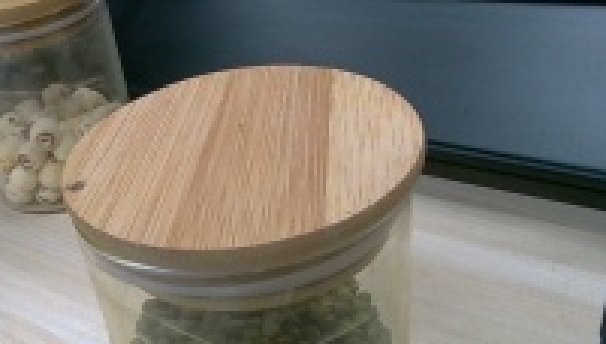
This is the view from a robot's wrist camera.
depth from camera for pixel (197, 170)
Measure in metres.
0.130
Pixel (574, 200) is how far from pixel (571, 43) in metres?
0.136
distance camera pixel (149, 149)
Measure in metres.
0.139
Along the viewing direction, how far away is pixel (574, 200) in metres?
0.267
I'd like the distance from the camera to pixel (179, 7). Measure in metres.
0.487
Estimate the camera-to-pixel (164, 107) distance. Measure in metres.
0.156
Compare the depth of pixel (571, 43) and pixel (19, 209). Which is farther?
pixel (571, 43)
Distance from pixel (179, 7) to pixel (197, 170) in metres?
0.385
